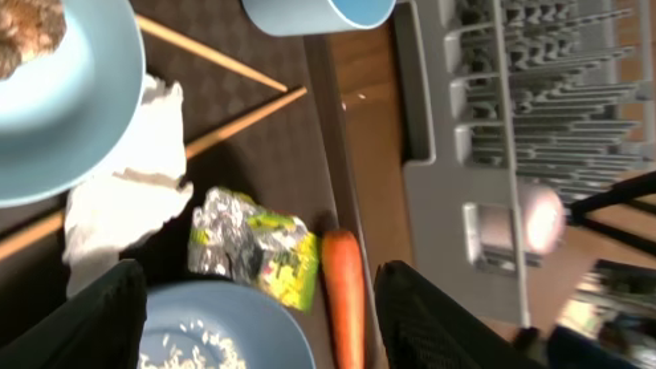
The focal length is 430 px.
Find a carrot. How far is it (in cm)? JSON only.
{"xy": [342, 251], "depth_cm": 32.9}
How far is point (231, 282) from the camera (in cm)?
26.7
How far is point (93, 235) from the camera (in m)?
0.217
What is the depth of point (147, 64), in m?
0.260
